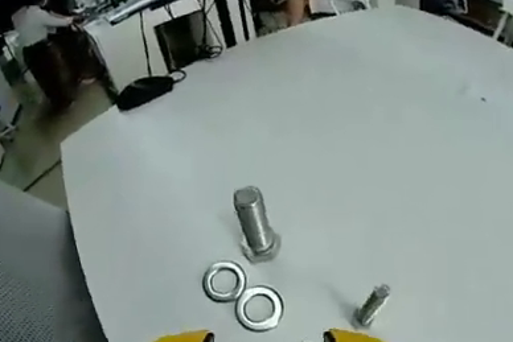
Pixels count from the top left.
> Determine whether the small washer @ (216, 296) is down or up from the thick bolt @ (259, 244) in the image.
down
> Does the small washer @ (216, 296) measure narrower than 2 cm? True or false?
false
